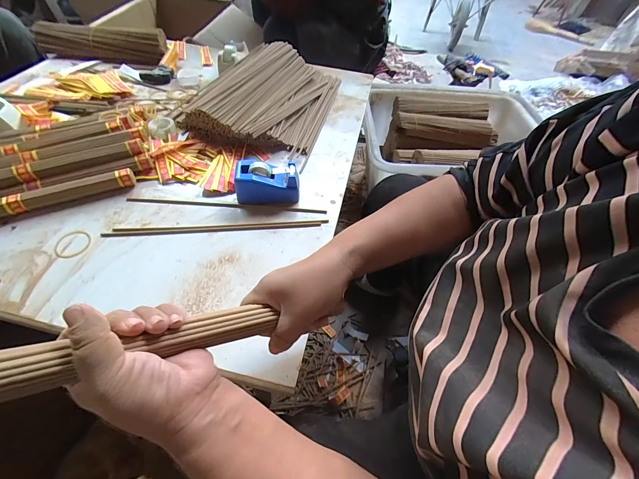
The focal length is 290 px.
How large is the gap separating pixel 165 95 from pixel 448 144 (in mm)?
824

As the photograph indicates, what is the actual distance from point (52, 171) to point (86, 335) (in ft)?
1.35

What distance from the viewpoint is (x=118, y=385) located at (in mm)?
173

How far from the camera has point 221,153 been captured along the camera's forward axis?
52.0cm

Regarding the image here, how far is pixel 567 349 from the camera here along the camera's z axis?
0.468ft

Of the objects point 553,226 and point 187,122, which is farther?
point 187,122

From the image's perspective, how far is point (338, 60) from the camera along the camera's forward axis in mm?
996

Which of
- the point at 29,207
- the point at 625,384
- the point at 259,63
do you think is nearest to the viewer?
the point at 625,384

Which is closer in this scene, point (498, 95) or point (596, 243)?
point (596, 243)

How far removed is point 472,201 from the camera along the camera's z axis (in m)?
0.32

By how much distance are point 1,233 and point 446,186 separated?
23.55 inches

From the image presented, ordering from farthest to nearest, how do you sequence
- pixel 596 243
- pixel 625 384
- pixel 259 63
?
pixel 259 63
pixel 596 243
pixel 625 384

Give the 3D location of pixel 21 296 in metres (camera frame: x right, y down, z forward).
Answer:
(-0.367, 0.070, 0.352)

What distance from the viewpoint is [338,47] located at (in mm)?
938

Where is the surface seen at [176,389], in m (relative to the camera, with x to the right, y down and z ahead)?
(-0.096, 0.101, 0.193)

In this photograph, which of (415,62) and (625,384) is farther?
(415,62)

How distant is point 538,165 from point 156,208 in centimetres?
48.8

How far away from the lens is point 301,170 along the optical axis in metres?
0.53

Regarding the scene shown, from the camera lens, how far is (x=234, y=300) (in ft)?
1.22

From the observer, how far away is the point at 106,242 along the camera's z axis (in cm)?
40.6

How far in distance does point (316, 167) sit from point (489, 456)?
471mm

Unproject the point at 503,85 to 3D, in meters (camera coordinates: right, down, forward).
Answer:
(1.050, -0.882, 1.635)

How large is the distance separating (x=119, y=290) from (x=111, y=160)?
232mm
